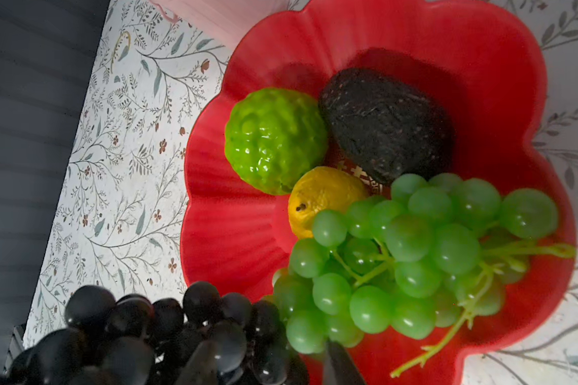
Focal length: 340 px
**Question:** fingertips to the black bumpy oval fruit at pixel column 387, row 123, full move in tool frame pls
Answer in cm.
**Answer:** 6.2 centimetres to the right, 2.7 centimetres up, 10.5 centimetres forward

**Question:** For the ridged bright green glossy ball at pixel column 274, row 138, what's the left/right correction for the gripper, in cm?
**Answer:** 0.4 centimetres to the right

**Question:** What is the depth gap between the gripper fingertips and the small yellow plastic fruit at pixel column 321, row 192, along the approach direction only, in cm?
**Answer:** about 10.9 centimetres

